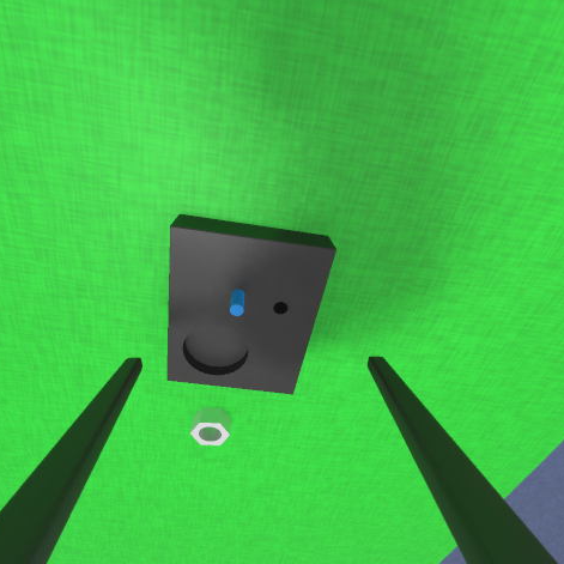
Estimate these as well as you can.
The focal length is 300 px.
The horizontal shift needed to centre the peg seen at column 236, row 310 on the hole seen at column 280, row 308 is 2.4 centimetres.
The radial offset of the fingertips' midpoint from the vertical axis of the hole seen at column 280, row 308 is 1.5 centimetres.
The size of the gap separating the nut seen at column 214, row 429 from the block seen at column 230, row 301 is 4.4 centimetres.
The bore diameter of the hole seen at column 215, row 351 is 3.9 centimetres.
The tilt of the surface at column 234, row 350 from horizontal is 0 degrees.
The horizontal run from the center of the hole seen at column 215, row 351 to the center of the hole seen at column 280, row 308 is 4.8 centimetres.
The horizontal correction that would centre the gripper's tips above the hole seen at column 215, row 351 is 3.4 centimetres.
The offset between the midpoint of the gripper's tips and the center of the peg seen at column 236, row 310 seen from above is 1.7 centimetres.
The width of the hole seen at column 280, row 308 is 0.8 centimetres.
